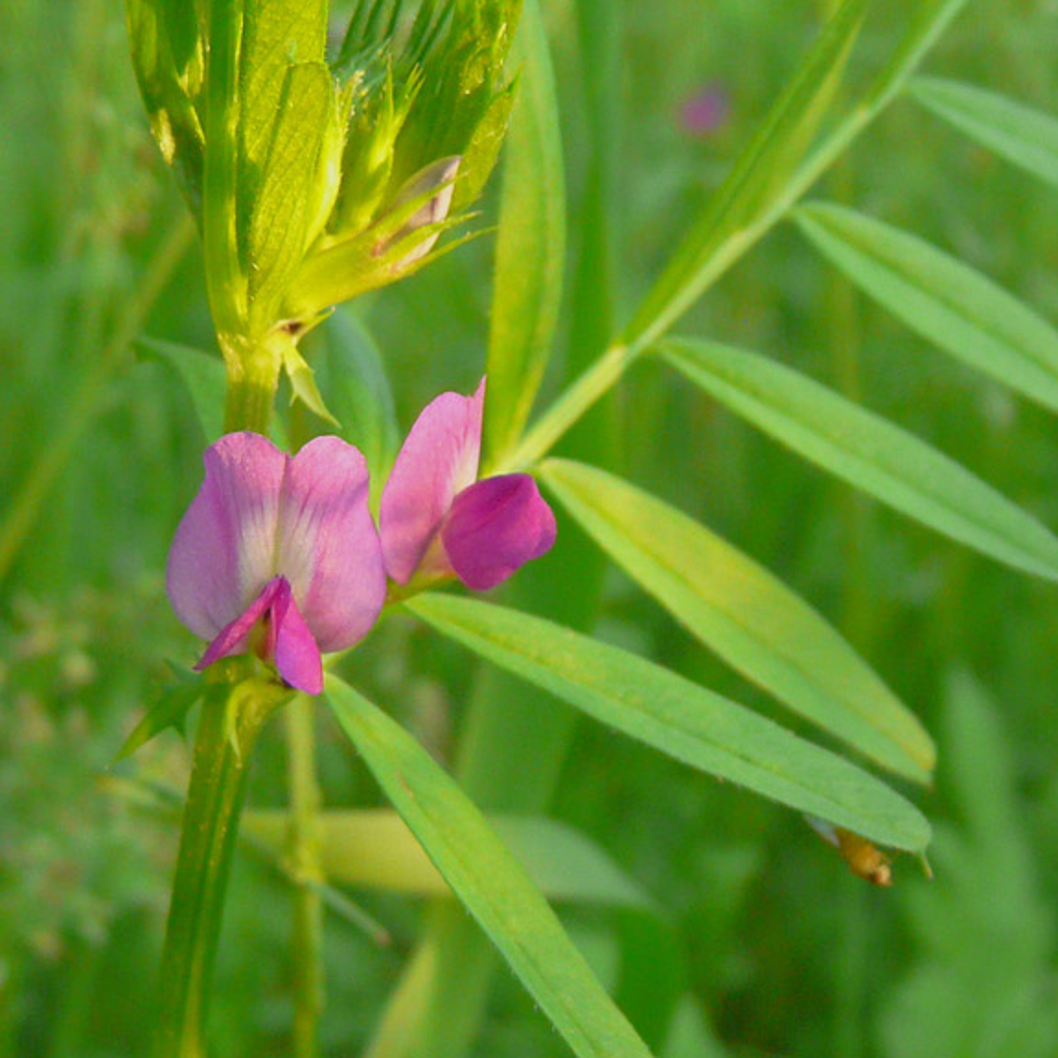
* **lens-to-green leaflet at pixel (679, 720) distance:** 166 mm
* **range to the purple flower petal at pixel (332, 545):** 164 mm
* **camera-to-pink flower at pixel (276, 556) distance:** 165 mm
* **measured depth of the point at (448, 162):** 161 mm
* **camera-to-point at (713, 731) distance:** 165 mm
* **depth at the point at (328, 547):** 164 mm
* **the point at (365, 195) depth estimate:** 163 mm
